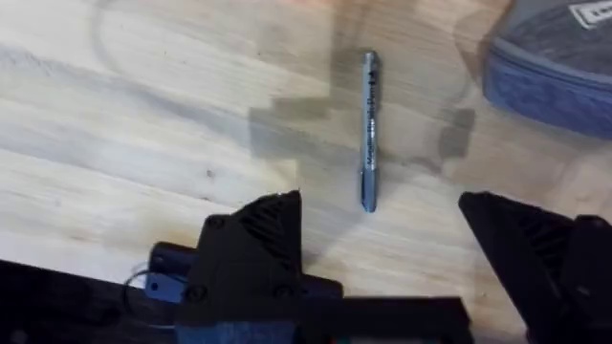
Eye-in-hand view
How far into the scene is pixel [426, 87], counting from the camera? No need to be exact. Reply in plain English. From the lens, pixel [426, 87] is about 28 cm away.
Give an estimate of the distance between pixel [426, 87] and pixel [368, 183]. No need to be exact. Reply in plain English. The vector from pixel [426, 87] to pixel [368, 183] has a length of 9 cm.
What's the depth to pixel [368, 183]? No need to be exact. Reply in plain English. Relative to the camera, pixel [368, 183] sits at a depth of 31 cm.
quick check: pixel [394, 97] or pixel [564, 205] closer to cam? Reply in plain English. Of pixel [394, 97] and pixel [564, 205], the shallower in depth is pixel [394, 97].
What is the direct line distance between pixel [191, 253] and pixel [598, 210]? No need to be exact. Reply in plain English. The direct distance between pixel [191, 253] and pixel [598, 210] works out to 40 cm.
Distance of pixel [598, 210] from the lens? No need to be exact. Reply in plain English. From the viewpoint of this photo, pixel [598, 210] is 34 cm away.
What's the as-the-crow-flies distance from pixel [359, 235] to pixel [394, 97]? No need to be exact. Reply in plain English. The straight-line distance between pixel [359, 235] and pixel [394, 97] is 14 cm.
